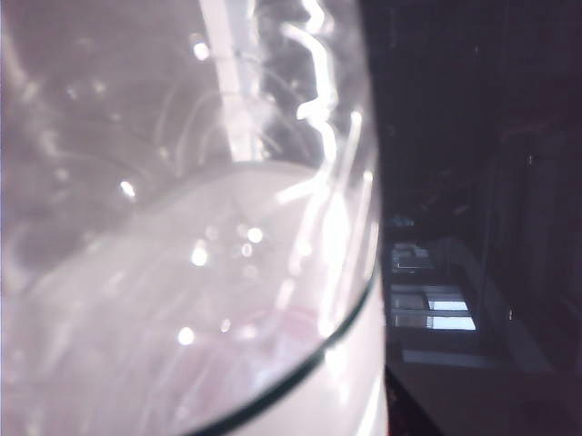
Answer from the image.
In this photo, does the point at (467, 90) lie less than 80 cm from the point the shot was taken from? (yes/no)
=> yes
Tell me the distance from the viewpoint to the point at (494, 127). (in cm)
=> The camera is 34.4 cm from the point at (494, 127).
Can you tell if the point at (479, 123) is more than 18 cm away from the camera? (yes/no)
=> yes
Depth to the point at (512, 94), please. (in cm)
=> Estimated at 34.0 cm.
